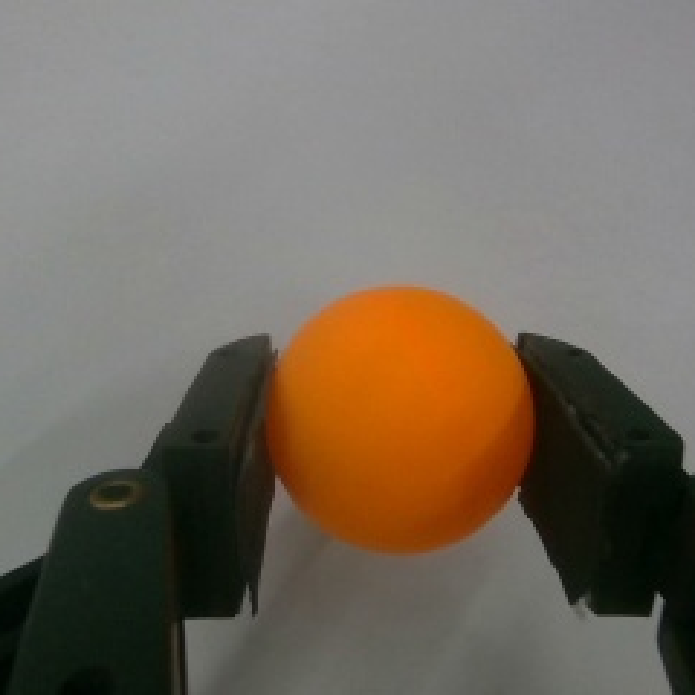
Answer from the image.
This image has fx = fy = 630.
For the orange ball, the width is 3.3 cm.
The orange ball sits 7.0 cm from the camera.
